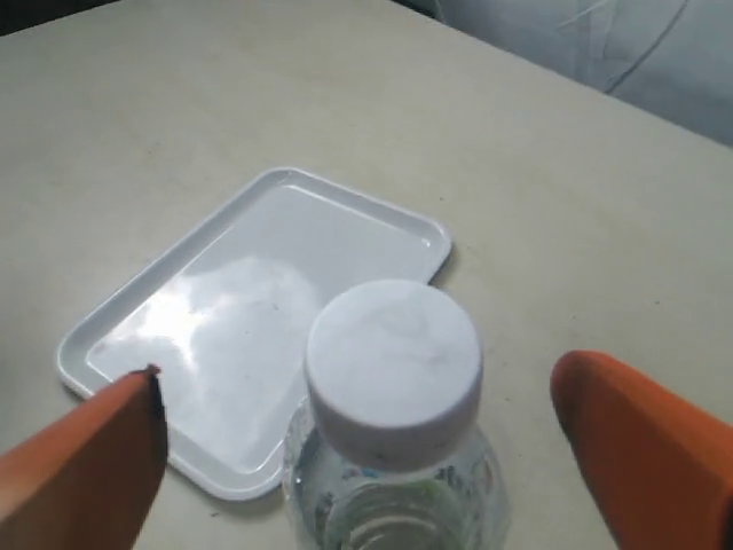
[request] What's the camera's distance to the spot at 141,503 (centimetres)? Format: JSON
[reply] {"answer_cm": 7.0}
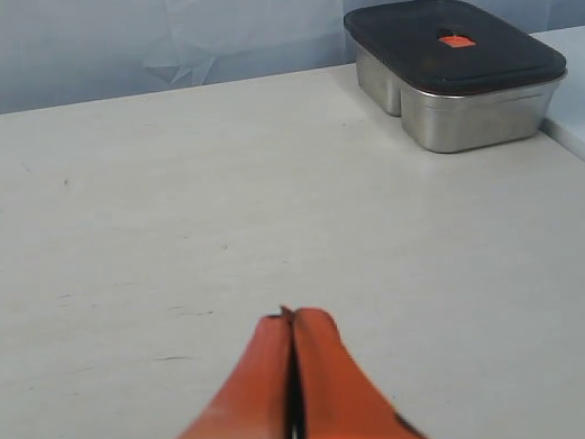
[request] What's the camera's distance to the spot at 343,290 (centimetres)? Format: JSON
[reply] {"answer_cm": 39.4}
